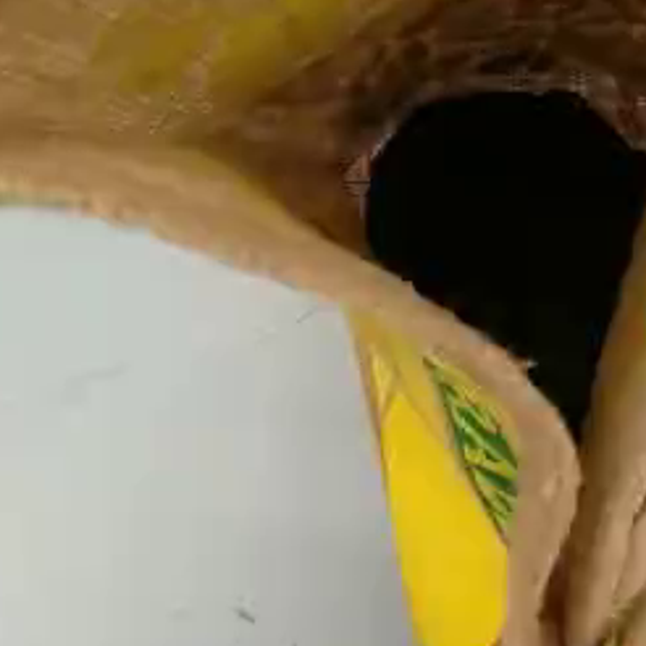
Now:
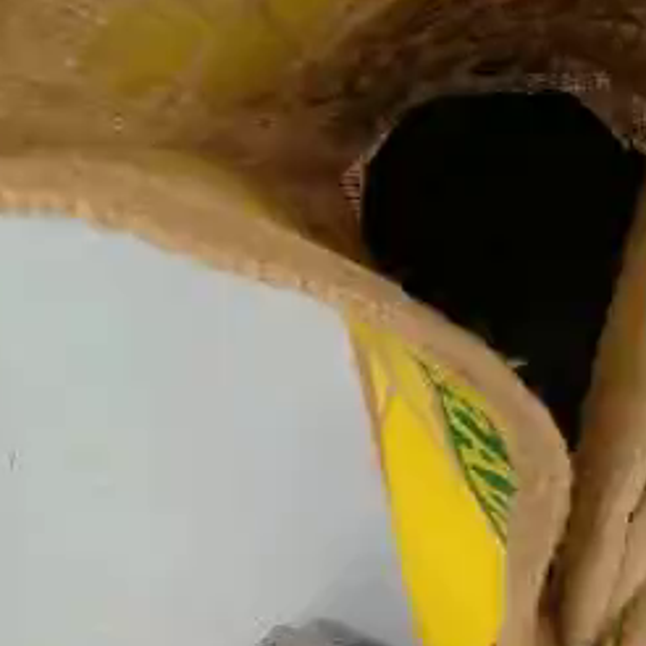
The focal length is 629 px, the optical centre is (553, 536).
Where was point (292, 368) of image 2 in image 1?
[58, 454]
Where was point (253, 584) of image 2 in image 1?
out of view
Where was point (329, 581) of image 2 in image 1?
out of view
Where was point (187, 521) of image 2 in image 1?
out of view
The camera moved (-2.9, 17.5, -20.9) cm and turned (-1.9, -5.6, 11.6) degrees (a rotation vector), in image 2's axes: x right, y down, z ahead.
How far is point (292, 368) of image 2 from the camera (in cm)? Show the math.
In image 1: (58, 454)
Lens distortion: small
Corrected for the turn = (58, 454) rotated by (1.9, 5.6, -11.6) degrees = (142, 528)
Disparity in y = 528 − 368 = 160 px
Pixels from centre = 528 − 536 = -8 px
Depth = (focal length × move down − pixels from centre × move ahead) / disparity = (629 × 17.5 − (-8) × (-20.9)) / 160 = (11007.5 − 167.2) / 160 = 10840.3 / 160 = 67.8 cm
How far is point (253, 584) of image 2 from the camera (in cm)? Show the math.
In image 1: out of view, so can't triangulate
Depth by eye ≈ 75.0 cm
